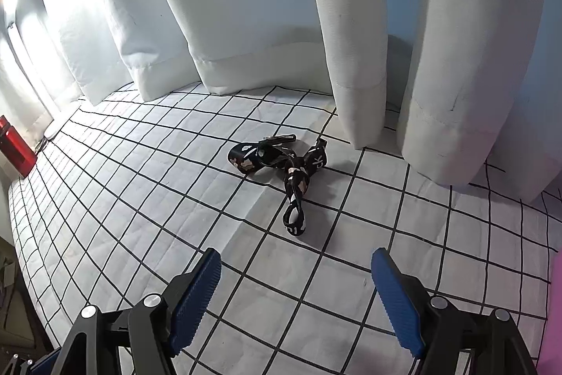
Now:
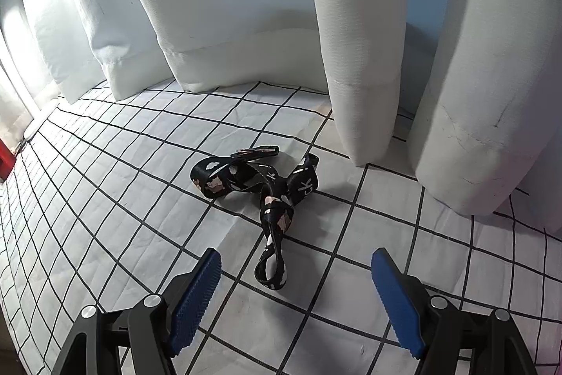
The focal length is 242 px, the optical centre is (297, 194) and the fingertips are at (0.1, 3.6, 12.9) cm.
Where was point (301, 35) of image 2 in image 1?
[310, 47]
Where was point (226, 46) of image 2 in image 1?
[249, 56]
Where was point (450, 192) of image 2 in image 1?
[427, 164]
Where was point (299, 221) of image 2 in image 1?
[313, 188]
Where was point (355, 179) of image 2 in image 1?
[355, 158]
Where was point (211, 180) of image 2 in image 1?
[244, 161]
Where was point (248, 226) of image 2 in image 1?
[274, 192]
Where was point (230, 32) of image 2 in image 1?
[252, 45]
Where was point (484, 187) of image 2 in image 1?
[453, 159]
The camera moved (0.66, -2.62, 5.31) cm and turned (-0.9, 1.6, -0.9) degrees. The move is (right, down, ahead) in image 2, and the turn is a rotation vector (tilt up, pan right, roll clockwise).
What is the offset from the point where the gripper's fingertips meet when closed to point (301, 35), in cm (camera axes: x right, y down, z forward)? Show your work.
Same point in image 1: (310, 47)
Lens distortion: too large to triangulate
Depth by eye ≈ 19.3 cm
Right of the camera ≈ 0.4 cm
Down from the camera ≈ -15.1 cm
Offset = (right, down, depth) - fingertips = (0.4, -15.1, 19.3) - (0.1, 3.6, 12.9) = (0.3, -18.7, 6.4) cm
Between the fingers? no
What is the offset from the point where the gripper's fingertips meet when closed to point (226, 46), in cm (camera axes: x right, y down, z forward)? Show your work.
Same point in image 1: (249, 56)
Lens distortion: too large to triangulate
Depth by eye ≈ 19.8 cm
Right of the camera ≈ -6.9 cm
Down from the camera ≈ -14.6 cm
Offset = (right, down, depth) - fingertips = (-6.9, -14.6, 19.8) - (0.1, 3.6, 12.9) = (-7.0, -18.2, 6.9) cm
Between the fingers? no
